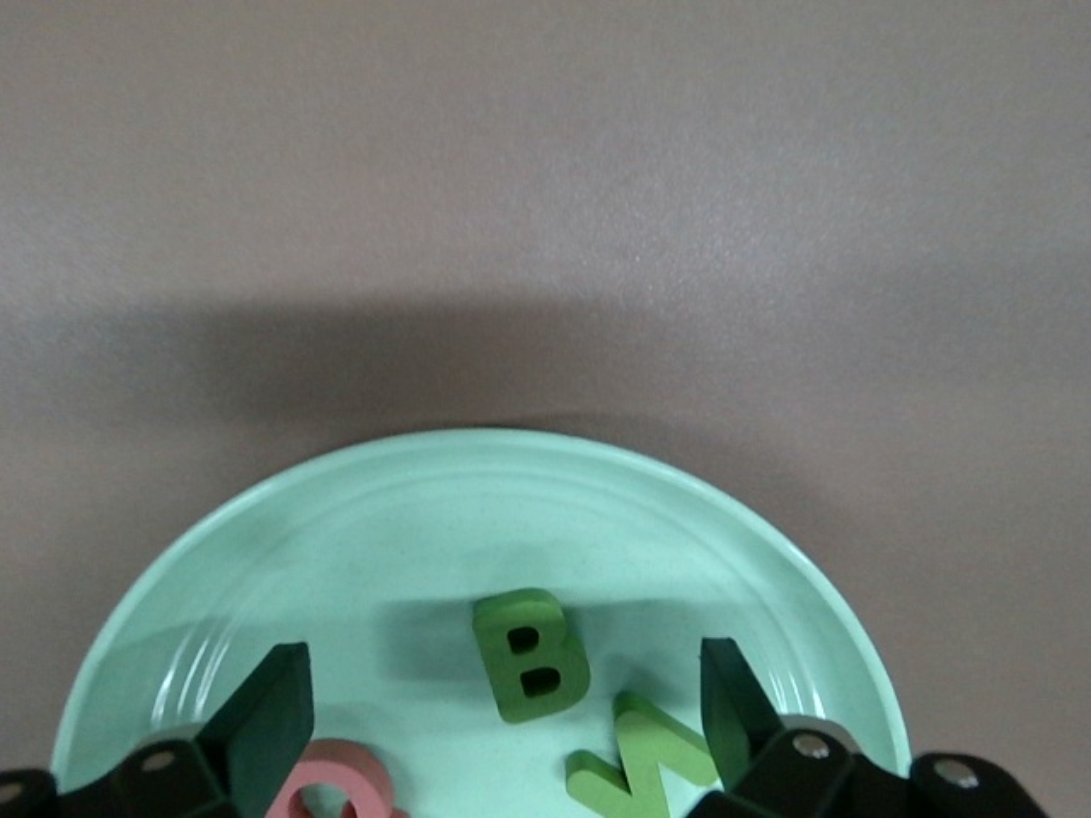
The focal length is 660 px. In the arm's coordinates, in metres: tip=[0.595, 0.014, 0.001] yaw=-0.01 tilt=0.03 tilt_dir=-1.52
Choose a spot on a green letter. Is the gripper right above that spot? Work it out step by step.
Green letter: pixel (536, 663)
Going straight down, the gripper lands at: (505, 651)
Offset right in the image ~ 0.007 m
Offset up in the image ~ -0.001 m
Image right, in the arm's axes = (cos(yaw), sin(yaw)) = (cos(-0.01), sin(-0.01)) = (1.000, -0.010)
Image up, in the arm's axes = (-sin(yaw), cos(yaw)) = (0.010, 1.000)
Move = offset right * image right + offset up * image up = 0.007 * (1.000, -0.010) + (-0.001) * (0.010, 1.000) = (0.007, -0.001) m
Goal = tip + move = (0.595, 0.014) + (0.007, -0.001) = (0.602, 0.013) m
Distance to move = sqrt(0.007**2 + (-0.001)**2) = 0.007 m
Lined up (within 0.02 m)? 0.007 < 0.02, so yes
